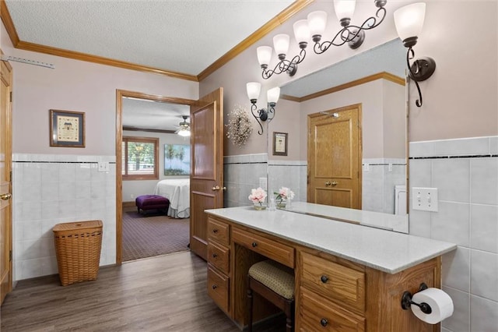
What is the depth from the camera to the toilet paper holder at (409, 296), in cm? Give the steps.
Edge pixels: (424, 283), (424, 313)
Physical size parallel to the image plane: about 12.3 cm
Apparent size = 313 - 283 = 30 px
Focal length: about 270 px
Distance = focal length * physical size / apparent size = 270 * 12.3 / 30 = 110.7 cm
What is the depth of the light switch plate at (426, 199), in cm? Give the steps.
Edge pixels: (411, 199), (438, 199)
Physical size parallel to the image plane: about 14.0 cm
Apparent size = 438 - 411 = 27 px
Distance = focal length * physical size / apparent size = 270 * 14.0 / 27 = 140.0 cm
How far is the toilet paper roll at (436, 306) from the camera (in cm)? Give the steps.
Edge pixels: (410, 306), (453, 306)
Physical size parallel to the image plane: about 17.4 cm
Apparent size = 453 - 410 = 43 px
Distance = focal length * physical size / apparent size = 270 * 17.4 / 43 = 109.3 cm
